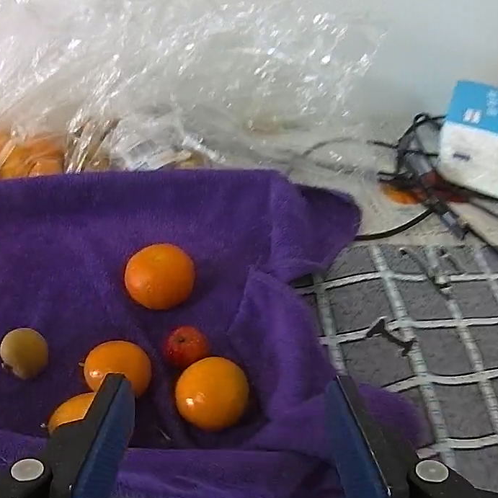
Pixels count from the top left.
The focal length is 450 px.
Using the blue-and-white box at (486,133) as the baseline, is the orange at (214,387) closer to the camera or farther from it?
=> closer
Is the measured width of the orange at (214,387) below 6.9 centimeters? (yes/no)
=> yes
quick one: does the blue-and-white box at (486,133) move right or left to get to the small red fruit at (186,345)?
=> left
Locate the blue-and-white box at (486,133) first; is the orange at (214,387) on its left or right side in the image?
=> left
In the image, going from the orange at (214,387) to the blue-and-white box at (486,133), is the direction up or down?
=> up
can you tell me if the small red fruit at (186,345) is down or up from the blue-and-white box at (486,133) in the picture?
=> down
